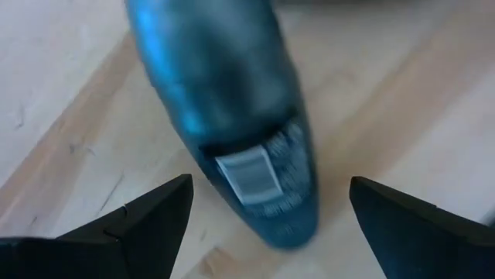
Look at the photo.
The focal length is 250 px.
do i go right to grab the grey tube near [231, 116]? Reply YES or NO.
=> NO
